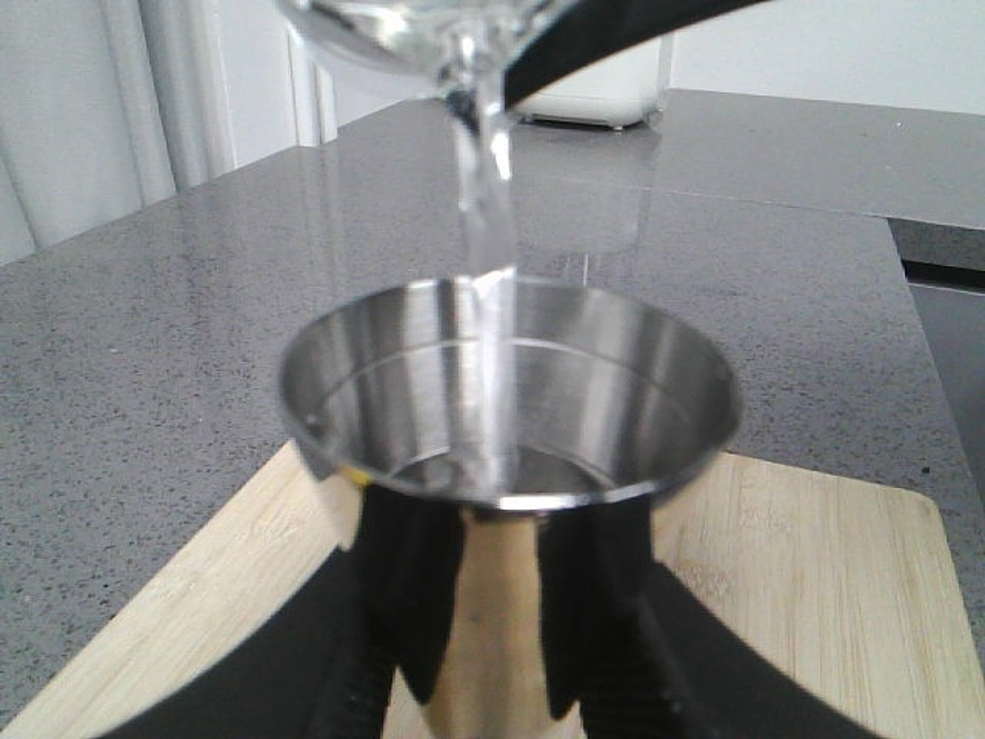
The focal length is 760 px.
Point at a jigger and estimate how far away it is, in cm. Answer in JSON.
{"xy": [494, 596], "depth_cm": 6.4}
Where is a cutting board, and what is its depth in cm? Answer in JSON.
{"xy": [825, 568], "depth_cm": 28.9}
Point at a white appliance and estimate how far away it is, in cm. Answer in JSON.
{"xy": [610, 93], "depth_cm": 95.0}
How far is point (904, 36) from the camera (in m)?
1.132
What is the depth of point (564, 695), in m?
0.083
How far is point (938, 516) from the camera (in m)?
0.317
